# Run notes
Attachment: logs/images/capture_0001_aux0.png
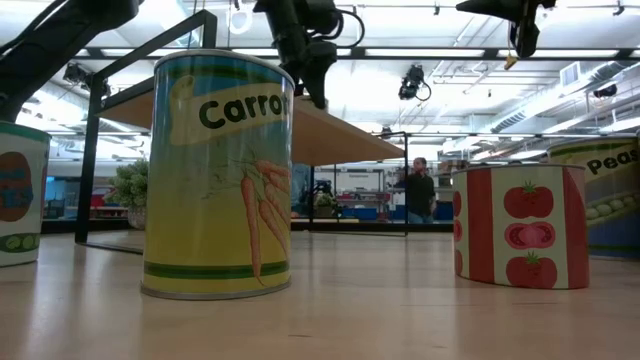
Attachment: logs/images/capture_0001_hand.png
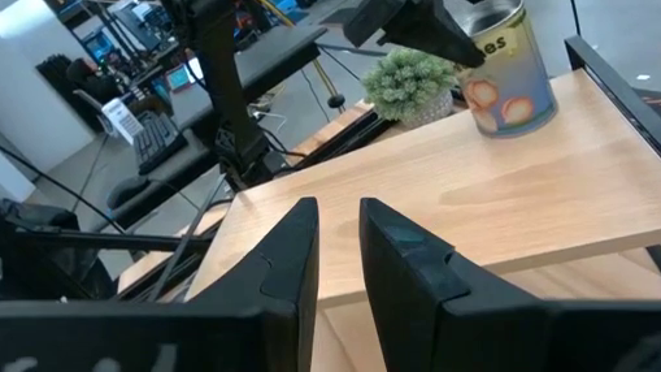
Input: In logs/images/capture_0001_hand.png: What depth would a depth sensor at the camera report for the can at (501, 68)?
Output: 32.1 cm.
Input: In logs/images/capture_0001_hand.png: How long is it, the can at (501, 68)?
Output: 11.4 cm.
